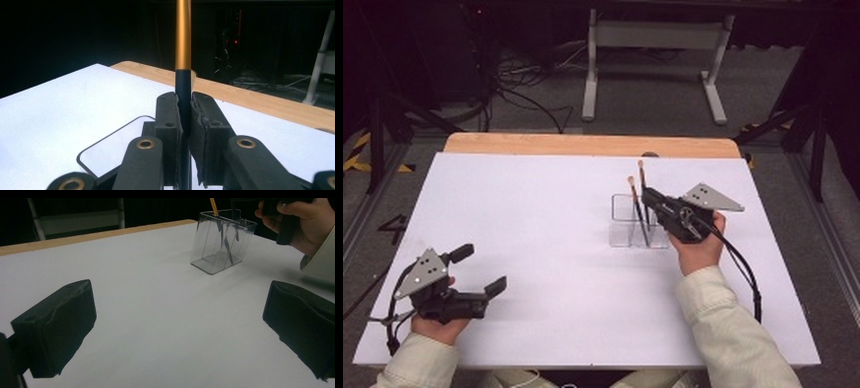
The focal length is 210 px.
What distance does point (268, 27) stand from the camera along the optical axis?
5.160ft

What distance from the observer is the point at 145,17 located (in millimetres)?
1376

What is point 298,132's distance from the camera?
28.6 centimetres

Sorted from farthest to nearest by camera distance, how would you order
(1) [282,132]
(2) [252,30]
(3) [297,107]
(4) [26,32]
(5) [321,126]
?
(2) [252,30] → (4) [26,32] → (3) [297,107] → (5) [321,126] → (1) [282,132]

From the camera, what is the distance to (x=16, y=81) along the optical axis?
1031mm

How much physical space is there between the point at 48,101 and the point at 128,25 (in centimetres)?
110.8

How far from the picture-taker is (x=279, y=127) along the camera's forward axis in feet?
0.981

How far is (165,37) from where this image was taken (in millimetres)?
1512

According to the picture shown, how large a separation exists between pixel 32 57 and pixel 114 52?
0.482 meters

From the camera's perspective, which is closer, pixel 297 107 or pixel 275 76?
pixel 297 107

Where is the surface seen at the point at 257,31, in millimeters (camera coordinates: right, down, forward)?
(726, -516, 1733)

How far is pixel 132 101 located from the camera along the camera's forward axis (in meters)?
0.404

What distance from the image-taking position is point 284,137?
0.281 m

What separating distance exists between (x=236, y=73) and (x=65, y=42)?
4.645ft

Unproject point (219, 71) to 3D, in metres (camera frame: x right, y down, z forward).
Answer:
(0.414, -0.189, 1.727)

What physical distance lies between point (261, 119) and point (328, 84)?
189.0 cm

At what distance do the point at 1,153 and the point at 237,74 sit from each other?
6.202 ft

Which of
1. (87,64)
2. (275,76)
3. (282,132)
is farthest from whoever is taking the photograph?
(275,76)

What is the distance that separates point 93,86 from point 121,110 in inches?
5.32

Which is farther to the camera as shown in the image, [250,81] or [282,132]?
[250,81]

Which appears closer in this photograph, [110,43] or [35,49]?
[35,49]

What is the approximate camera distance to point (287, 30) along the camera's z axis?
1.452 m

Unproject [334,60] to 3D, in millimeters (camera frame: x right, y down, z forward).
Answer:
(1019, -210, 1311)
